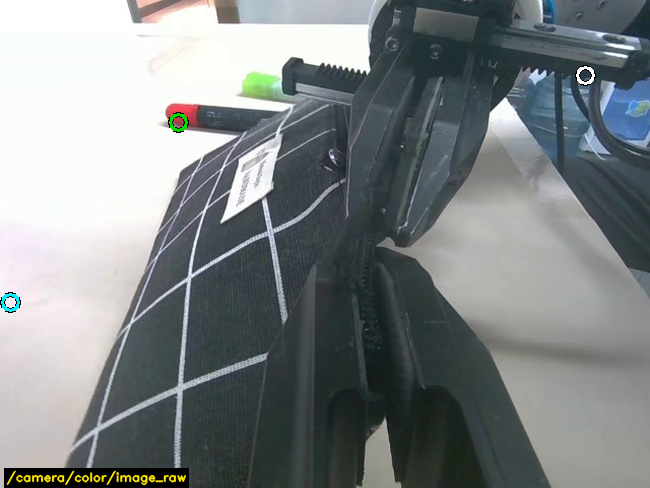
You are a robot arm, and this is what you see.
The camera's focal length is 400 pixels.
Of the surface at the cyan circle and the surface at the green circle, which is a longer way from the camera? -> the surface at the green circle
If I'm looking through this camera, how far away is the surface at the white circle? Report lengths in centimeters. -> roughly 13.3 cm
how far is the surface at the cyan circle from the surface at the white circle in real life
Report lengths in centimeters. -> roughly 27.8 cm
